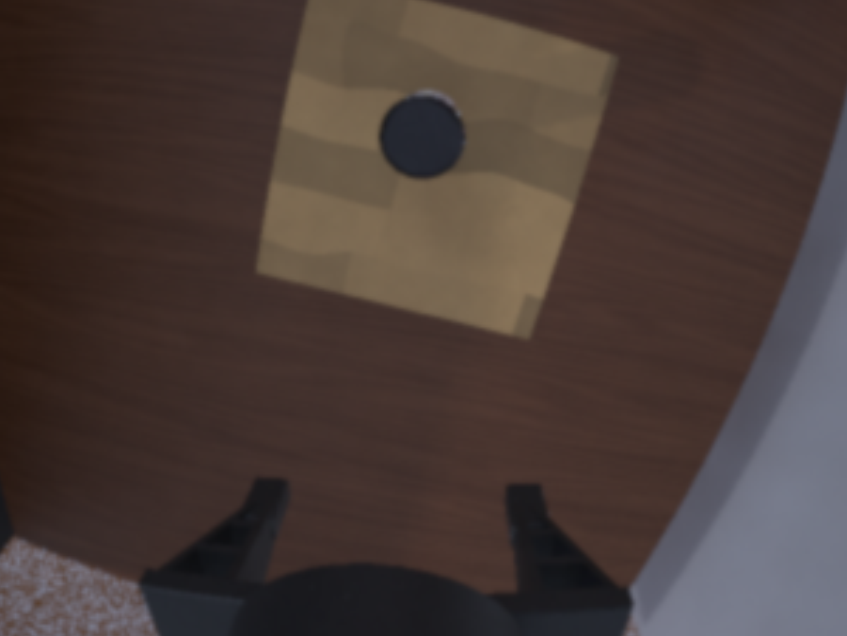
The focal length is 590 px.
To touch the can at [422, 134], the robot must shift its gripper 0.001 m to the right, 0.082 m up and 0.232 m forward.
The point at [509, 337] lies roughly 0.398 m from the fingertips.
In the end effector frame, the vertical misalignment between the approach axis and the point at [625, 168] is 0.054 m up.
